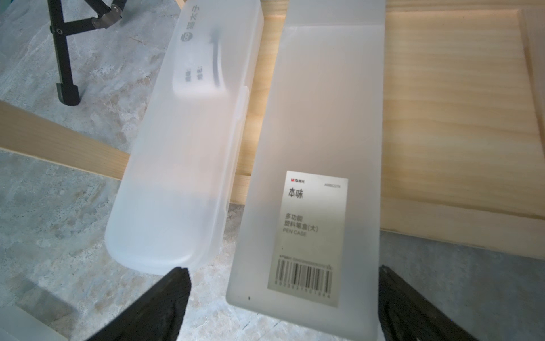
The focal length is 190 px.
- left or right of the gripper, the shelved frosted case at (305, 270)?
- It's right for the shelved frosted case at (305, 270).
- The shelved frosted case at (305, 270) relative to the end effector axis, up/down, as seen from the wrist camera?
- Offset is 10 millimetres up.
